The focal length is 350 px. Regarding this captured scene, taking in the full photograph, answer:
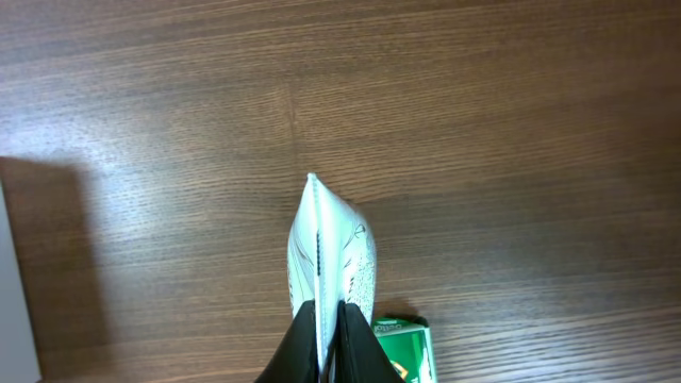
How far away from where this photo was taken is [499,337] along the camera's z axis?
0.897ft

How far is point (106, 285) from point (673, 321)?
17.84 inches

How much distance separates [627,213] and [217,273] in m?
0.328

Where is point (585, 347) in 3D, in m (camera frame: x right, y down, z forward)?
(0.199, 0.125, 0.273)

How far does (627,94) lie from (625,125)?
0.079 ft

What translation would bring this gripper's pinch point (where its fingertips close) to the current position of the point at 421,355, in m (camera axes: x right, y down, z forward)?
(0.062, 0.086, 0.157)

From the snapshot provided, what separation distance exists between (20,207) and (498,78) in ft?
1.300

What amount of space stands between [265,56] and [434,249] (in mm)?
202

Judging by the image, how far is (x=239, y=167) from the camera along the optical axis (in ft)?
0.896

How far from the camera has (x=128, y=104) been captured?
0.273m

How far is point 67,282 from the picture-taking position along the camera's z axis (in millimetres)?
278

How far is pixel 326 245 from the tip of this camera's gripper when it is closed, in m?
0.020

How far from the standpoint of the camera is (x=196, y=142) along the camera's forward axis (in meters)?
0.273

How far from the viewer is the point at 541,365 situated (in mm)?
274

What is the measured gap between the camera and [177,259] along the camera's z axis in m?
0.276

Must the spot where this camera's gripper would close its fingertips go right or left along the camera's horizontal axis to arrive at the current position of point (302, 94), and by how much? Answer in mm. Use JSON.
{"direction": "left", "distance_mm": 27}

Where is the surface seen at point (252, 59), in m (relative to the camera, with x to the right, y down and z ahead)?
(-0.066, -0.104, 0.271)

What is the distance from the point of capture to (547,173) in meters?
0.269

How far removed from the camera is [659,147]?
26.7 cm

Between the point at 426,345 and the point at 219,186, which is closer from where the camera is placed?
the point at 426,345

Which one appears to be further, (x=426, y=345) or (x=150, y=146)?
(x=150, y=146)

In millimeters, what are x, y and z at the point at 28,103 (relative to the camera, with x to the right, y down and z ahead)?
(-248, -70, 275)

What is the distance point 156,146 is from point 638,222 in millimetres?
386

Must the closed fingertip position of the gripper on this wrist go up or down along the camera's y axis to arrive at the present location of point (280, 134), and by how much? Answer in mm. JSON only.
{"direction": "up", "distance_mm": 79}

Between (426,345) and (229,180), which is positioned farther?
(229,180)
